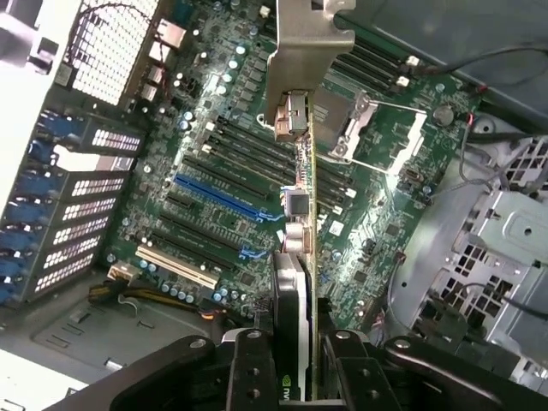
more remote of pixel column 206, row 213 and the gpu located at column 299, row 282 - pixel column 206, row 213
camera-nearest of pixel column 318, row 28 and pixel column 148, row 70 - pixel column 318, row 28
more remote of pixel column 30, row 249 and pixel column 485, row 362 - pixel column 485, row 362
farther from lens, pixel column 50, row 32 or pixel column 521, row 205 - pixel column 521, row 205
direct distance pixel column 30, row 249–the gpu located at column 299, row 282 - 20.9 centimetres
